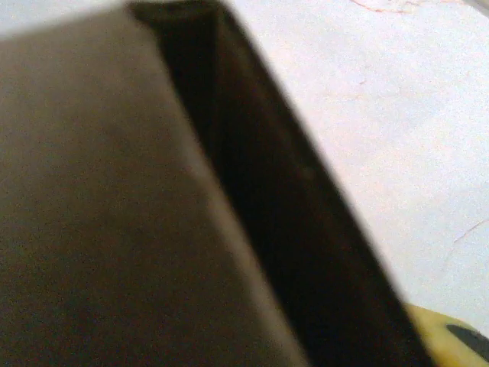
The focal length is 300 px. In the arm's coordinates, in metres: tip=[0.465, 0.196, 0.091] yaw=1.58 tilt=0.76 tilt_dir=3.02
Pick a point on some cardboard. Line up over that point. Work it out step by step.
Cardboard: at (98, 199)
Where the gripper would land: (229, 282)
Gap right in the picture ≈ -0.074 m
Gap up in the picture ≈ 0.044 m
Picture right, in the arm's axes = (cos(yaw), sin(yaw)) = (cos(1.58), sin(1.58)) = (-0.009, 1.000)
Picture up, in the arm's axes = (-sin(yaw), cos(yaw)) = (-1.000, -0.009)
Move = gap right · picture right + gap up · picture up = -0.074 · (-0.009, 1.000) + 0.044 · (-1.000, -0.009) = (-0.043, -0.074) m
Target = tip + move = (0.465, 0.196) + (-0.043, -0.074) = (0.422, 0.122) m
Distance to move = √((-0.043)² + (-0.074)²) = 0.086 m
Lined up to begin with (within 0.02 m)? 0.086 ≥ 0.02, so no
